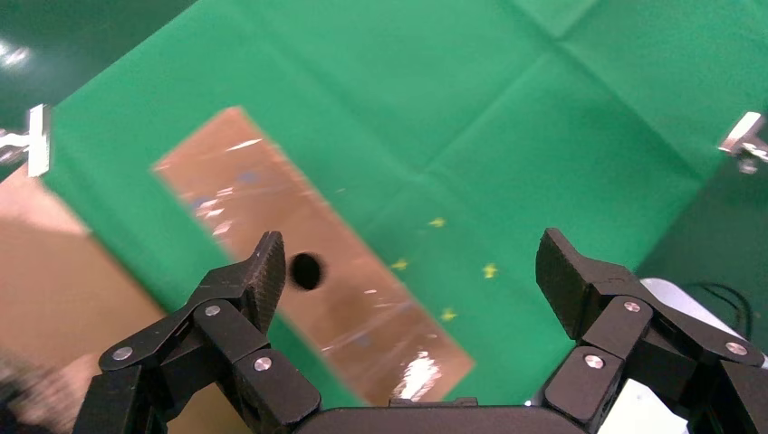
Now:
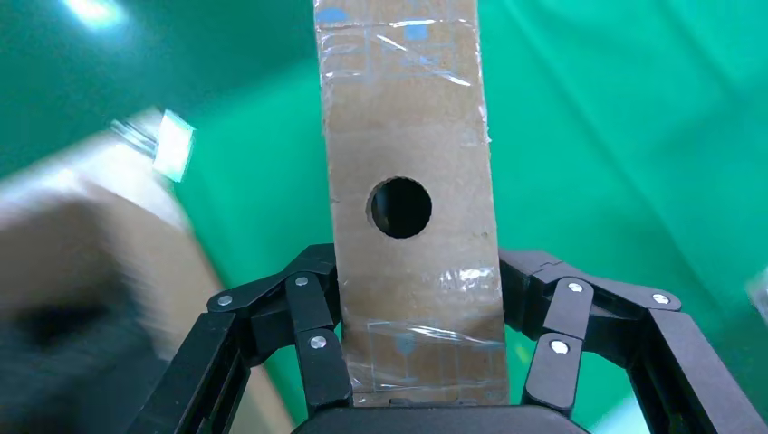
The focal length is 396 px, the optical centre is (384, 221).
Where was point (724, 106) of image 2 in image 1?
out of view
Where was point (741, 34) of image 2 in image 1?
out of view
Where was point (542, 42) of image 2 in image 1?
out of view
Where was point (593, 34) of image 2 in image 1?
out of view
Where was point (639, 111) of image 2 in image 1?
out of view
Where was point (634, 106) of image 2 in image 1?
out of view
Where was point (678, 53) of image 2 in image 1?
out of view
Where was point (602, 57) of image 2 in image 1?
out of view
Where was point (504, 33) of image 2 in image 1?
out of view
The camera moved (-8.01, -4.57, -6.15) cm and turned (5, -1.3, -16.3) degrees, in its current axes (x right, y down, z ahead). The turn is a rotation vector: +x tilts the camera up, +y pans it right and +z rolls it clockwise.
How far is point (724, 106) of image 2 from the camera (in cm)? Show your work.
In image 1: out of view, so can't triangulate
Depth by eye ≈ 63.6 cm
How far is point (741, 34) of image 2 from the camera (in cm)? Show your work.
In image 1: out of view, so can't triangulate
Depth by eye ≈ 66.1 cm
